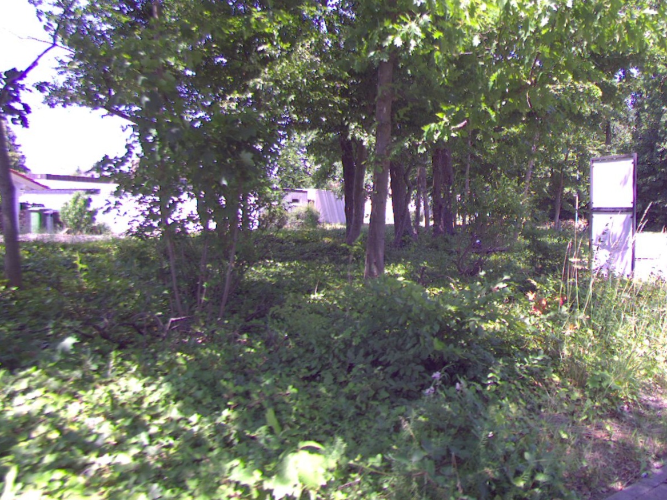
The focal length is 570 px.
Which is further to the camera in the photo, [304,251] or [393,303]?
[304,251]

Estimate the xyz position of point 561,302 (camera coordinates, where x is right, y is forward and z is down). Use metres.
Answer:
(2.82, 6.76, 0.63)

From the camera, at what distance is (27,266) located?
9.37 metres

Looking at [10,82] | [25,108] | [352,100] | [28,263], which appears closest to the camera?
[10,82]

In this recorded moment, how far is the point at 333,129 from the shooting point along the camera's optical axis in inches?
560

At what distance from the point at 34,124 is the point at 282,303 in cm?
536

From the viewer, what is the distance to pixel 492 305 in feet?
23.9

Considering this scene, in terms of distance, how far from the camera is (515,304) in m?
6.79

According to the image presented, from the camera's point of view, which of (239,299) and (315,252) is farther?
(315,252)

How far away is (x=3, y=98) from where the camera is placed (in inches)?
352

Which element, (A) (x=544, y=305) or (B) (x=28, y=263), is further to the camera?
(B) (x=28, y=263)

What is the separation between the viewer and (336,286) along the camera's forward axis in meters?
8.44

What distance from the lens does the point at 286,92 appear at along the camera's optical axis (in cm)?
1050

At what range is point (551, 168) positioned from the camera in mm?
24216

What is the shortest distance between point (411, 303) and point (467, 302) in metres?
0.92

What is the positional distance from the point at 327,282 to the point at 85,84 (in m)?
5.63

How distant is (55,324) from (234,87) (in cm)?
648

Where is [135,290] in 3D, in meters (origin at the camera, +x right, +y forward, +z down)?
(-2.10, 6.50, 0.40)

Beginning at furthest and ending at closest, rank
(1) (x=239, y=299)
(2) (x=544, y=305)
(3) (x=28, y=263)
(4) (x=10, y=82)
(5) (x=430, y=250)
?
1. (5) (x=430, y=250)
2. (3) (x=28, y=263)
3. (4) (x=10, y=82)
4. (1) (x=239, y=299)
5. (2) (x=544, y=305)

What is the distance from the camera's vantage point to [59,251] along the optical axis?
11612 millimetres

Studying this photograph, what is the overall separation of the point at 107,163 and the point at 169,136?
3.06 feet

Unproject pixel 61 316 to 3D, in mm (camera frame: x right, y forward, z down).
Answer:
(-2627, 6034, 617)

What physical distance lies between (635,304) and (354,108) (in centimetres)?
716
